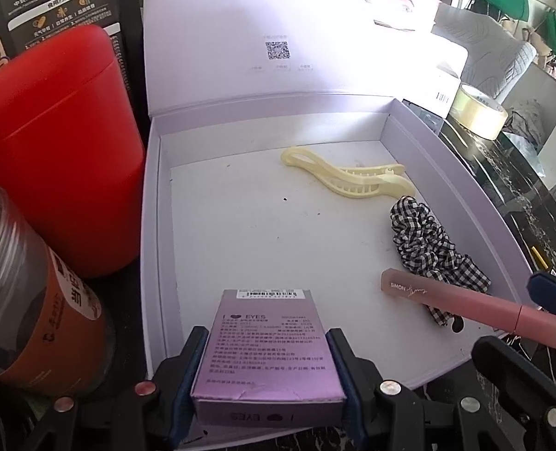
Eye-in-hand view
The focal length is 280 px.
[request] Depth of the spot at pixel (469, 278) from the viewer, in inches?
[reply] roughly 6.5 in
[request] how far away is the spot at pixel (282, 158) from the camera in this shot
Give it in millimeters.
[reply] roughly 237 mm
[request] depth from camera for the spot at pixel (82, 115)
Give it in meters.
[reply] roughly 0.103 m
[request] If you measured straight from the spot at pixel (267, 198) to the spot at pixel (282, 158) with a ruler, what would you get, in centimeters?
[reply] roughly 4.3 cm
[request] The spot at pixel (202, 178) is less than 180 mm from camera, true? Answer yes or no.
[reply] no
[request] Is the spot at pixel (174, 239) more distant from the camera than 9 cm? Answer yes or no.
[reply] yes
